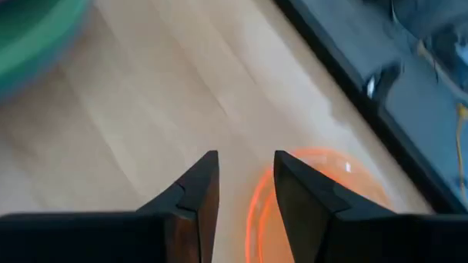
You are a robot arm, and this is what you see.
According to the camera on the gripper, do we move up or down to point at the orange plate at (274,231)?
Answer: Down.
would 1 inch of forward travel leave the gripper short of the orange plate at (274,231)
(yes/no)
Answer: Yes.
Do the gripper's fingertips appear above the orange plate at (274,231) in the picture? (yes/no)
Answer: Yes.
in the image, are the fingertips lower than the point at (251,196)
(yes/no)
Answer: No.
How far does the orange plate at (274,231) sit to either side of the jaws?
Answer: Right: 1.2 inches.
